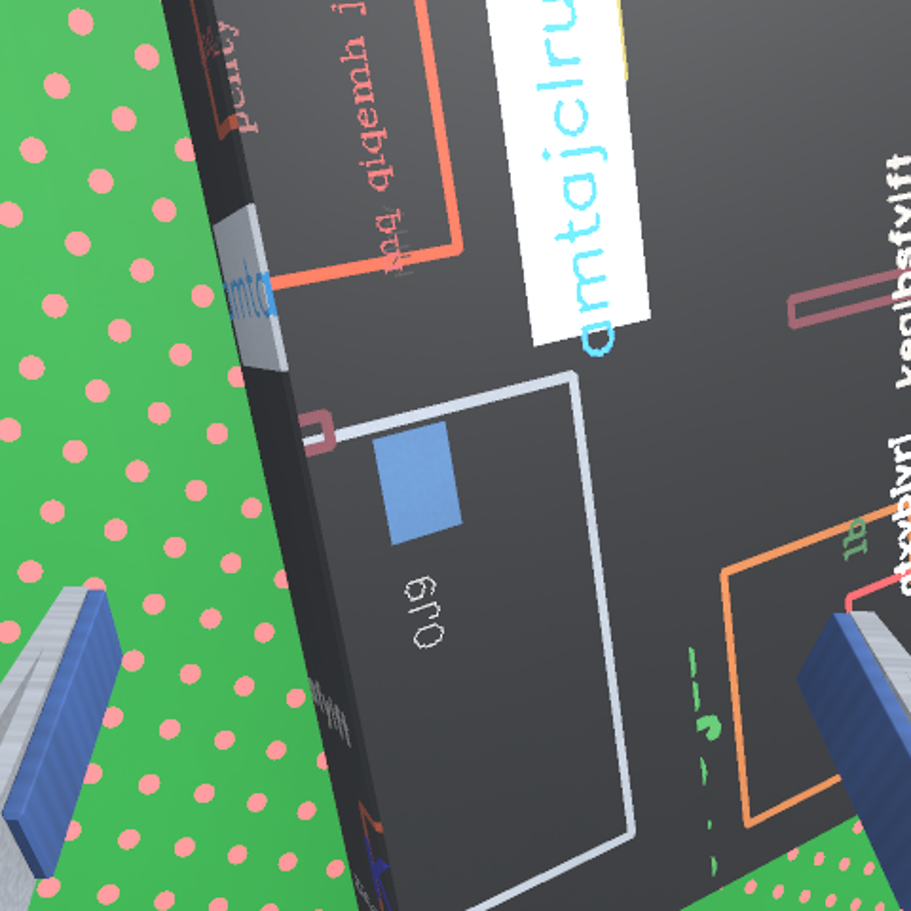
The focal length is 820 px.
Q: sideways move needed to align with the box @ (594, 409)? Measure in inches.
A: Right 0.8 inches
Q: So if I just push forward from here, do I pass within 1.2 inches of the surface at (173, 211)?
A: No
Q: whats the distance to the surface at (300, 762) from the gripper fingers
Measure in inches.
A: Around 2.0 inches
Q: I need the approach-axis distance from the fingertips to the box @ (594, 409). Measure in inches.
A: Around 1.3 inches
